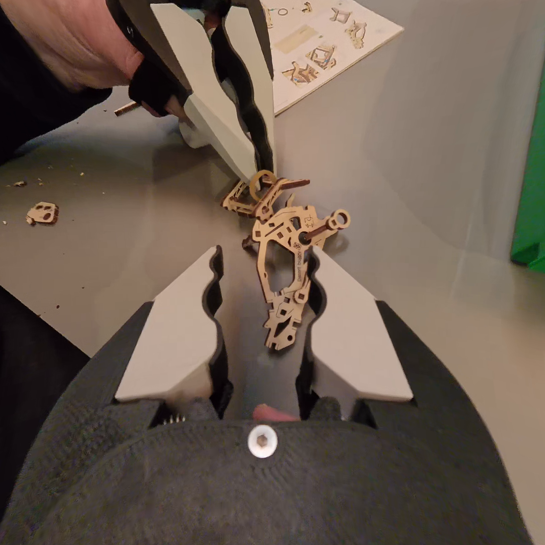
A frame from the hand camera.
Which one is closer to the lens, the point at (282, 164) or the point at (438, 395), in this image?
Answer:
point at (438, 395)
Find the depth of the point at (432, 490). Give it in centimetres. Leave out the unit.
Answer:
4.4
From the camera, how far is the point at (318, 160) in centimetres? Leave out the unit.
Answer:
19.8
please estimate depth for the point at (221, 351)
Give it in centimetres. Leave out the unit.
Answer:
7.2
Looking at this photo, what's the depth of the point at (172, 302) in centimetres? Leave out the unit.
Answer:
8.9
